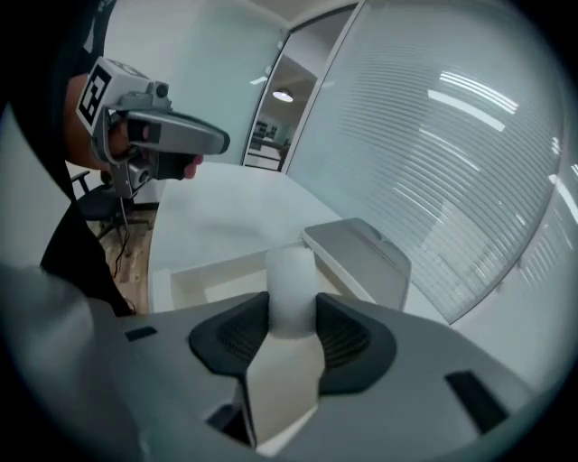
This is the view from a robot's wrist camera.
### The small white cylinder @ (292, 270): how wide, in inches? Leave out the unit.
1.4

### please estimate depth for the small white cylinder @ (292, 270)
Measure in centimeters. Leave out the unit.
9.4

